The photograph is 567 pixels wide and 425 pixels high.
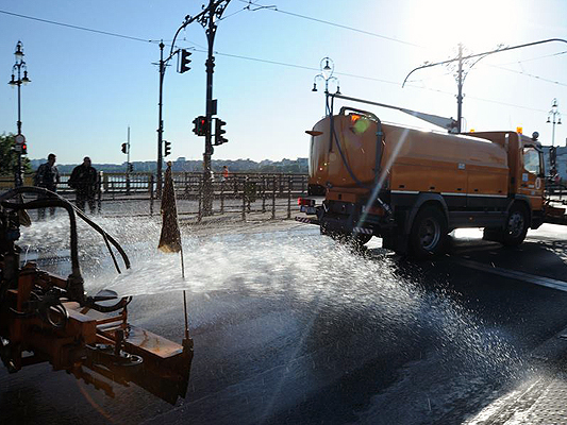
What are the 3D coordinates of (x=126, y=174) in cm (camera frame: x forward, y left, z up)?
(2524, 806, 194)

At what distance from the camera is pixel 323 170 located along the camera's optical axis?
10.3m

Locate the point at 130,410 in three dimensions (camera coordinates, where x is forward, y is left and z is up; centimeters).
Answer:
(321, 100, -129)

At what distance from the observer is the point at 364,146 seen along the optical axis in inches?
366

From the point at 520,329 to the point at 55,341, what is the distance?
14.7 ft

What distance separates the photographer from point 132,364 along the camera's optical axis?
2.65 m

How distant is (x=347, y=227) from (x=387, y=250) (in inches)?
55.3

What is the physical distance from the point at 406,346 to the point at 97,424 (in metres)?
2.74

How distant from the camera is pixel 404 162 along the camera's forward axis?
912cm

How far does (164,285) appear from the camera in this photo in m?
5.39

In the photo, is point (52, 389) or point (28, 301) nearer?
point (28, 301)

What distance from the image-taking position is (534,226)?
40.1 ft

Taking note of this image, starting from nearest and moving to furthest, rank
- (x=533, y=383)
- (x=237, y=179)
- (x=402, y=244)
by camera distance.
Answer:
1. (x=533, y=383)
2. (x=402, y=244)
3. (x=237, y=179)

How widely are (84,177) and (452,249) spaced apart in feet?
35.5

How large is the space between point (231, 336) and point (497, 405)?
2.37m

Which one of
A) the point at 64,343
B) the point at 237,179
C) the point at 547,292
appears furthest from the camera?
the point at 237,179

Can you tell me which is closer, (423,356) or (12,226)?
(12,226)

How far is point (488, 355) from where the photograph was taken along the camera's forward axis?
4376mm

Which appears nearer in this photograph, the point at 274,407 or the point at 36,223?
the point at 274,407

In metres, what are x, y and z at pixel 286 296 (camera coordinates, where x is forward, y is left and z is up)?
(6.14, -0.04, -1.06)

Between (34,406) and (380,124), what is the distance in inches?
285

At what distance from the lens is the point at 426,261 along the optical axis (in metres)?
9.07

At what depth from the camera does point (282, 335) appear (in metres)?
4.74
